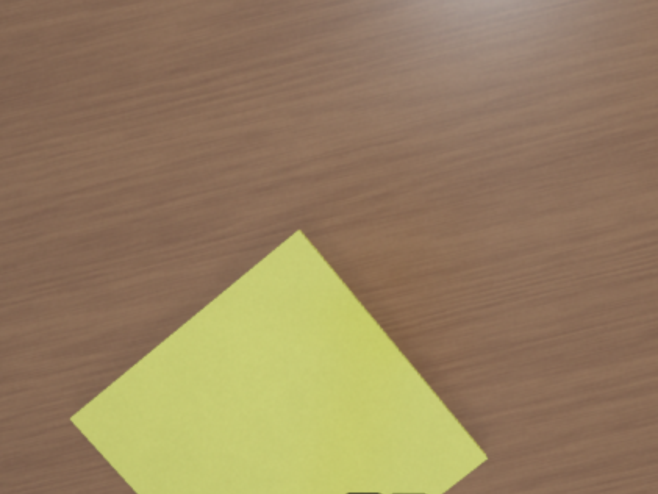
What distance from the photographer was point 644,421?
0.615 feet

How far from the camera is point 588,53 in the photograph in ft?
0.605

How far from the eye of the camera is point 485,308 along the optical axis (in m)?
0.191

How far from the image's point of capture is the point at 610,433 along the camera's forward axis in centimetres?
18.9

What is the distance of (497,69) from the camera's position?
0.615 feet

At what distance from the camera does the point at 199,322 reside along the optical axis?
0.196 meters

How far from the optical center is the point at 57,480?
0.207 meters

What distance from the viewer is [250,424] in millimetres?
196

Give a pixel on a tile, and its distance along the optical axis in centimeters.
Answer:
(275, 427), 19.5 centimeters
